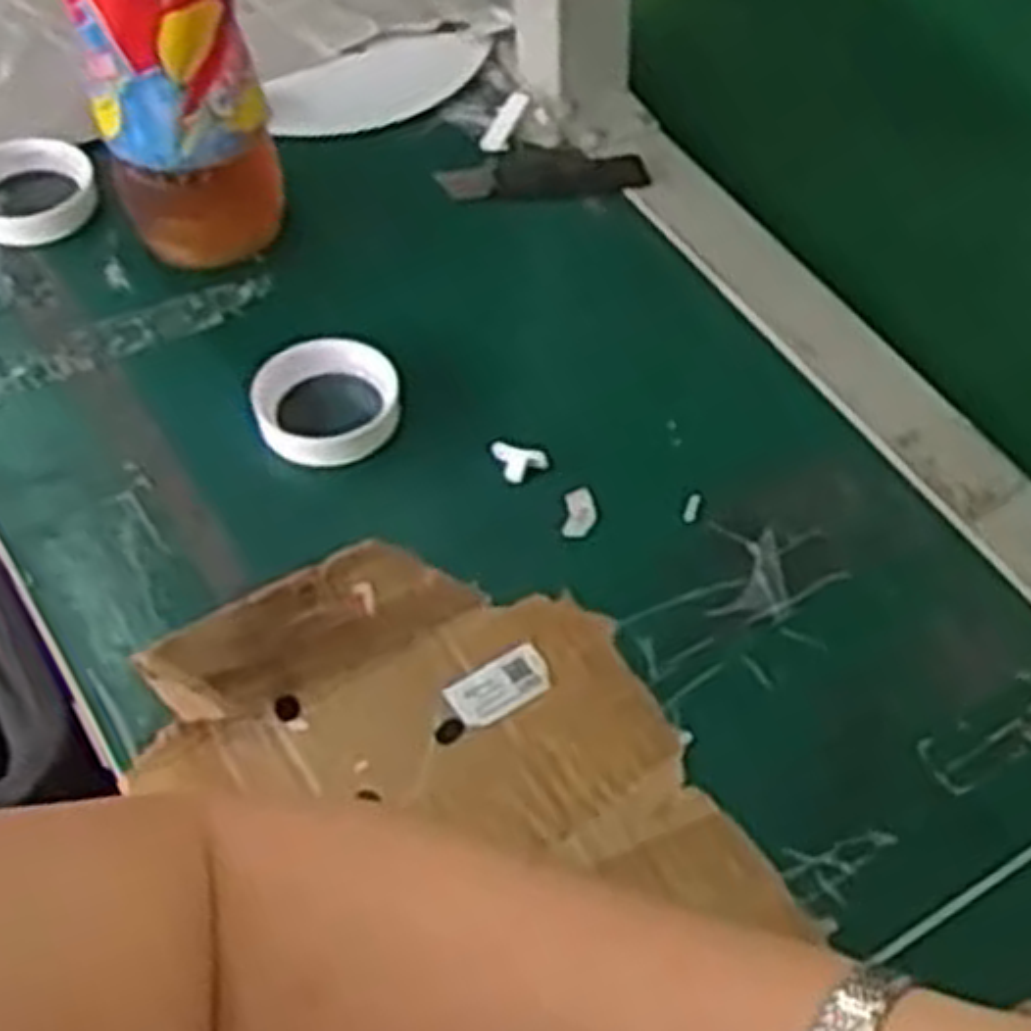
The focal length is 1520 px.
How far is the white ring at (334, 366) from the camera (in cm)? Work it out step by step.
Edge pixels: (248, 400), (401, 400)
Actual size ≈ 5.9 cm
Size in the image = 401 - 248 = 153 px
Distance = focal length · actual size / size in the image = 1520 · 5.9 / 153 = 58.6 cm
